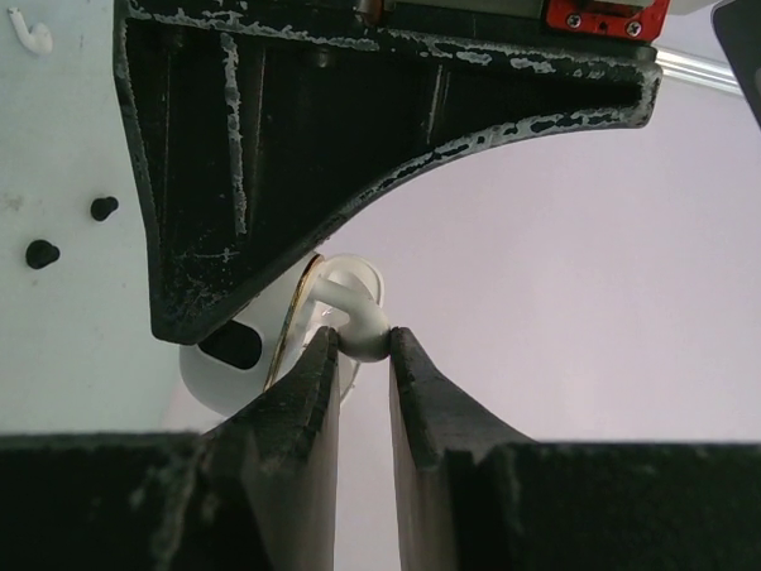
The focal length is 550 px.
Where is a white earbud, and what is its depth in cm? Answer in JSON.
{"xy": [36, 37], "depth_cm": 34.1}
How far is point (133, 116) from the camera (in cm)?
11.4
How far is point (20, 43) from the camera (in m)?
0.332
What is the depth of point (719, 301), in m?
0.779
